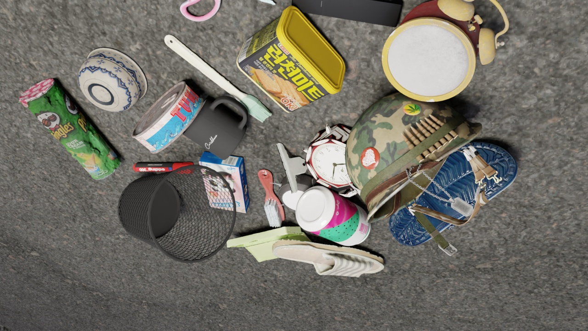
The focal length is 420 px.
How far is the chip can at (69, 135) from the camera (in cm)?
86.4
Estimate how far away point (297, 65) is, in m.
0.592
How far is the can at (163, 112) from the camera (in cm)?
73.0
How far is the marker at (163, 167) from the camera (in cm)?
92.6
